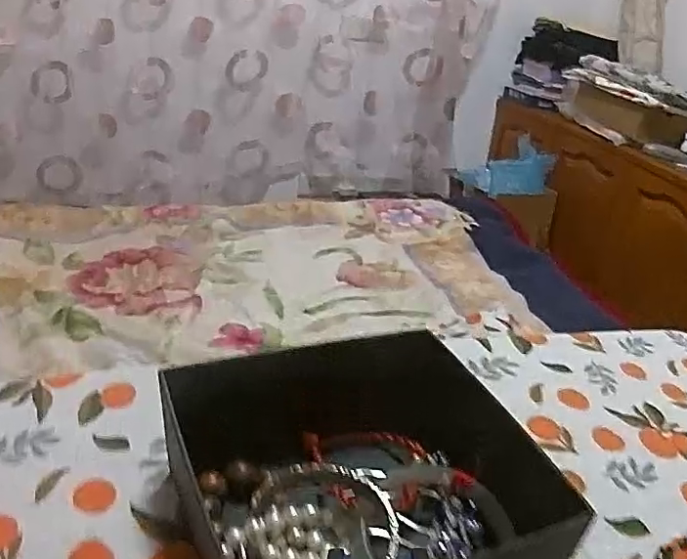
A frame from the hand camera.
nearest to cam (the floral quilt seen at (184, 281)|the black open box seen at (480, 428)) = black open box
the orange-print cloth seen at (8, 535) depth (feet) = 0.7
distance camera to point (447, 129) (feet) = 7.2
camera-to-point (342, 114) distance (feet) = 6.9
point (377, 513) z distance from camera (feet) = 0.7
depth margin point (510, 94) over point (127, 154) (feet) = 1.0
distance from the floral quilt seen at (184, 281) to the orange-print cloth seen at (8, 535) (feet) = 2.8
